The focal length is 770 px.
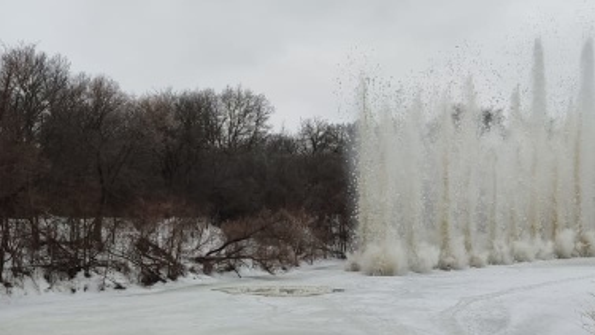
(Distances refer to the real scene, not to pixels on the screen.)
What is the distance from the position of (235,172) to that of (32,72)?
14.7 meters

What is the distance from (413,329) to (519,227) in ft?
89.0

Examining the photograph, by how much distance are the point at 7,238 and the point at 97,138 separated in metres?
15.2

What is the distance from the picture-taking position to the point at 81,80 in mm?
58169

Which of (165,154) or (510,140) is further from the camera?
(165,154)

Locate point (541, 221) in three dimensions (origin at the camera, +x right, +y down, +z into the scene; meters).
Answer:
(13.69, 3.07, 42.64)

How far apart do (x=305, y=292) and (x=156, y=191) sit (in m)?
20.4

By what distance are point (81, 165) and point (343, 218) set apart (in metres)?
17.3

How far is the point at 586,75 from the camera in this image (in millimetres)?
43769

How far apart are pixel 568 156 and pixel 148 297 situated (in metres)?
28.1

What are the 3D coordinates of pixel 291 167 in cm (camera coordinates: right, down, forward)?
(-44, 8, 5513)

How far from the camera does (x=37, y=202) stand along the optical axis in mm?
28795

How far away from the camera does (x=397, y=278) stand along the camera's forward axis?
29695mm

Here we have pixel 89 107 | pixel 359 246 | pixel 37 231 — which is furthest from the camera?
pixel 89 107

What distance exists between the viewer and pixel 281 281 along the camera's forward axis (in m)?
29.5

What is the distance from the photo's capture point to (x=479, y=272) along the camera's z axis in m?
32.0

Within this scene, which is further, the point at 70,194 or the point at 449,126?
the point at 449,126

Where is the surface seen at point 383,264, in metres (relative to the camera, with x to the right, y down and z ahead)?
(3.64, 4.14, 32.21)

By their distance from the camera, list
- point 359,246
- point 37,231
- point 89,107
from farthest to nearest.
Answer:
point 89,107 → point 359,246 → point 37,231

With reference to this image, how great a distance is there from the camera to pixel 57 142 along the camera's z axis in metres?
41.7

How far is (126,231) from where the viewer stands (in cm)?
3169

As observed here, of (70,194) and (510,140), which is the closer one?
(70,194)

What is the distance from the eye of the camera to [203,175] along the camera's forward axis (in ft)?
170
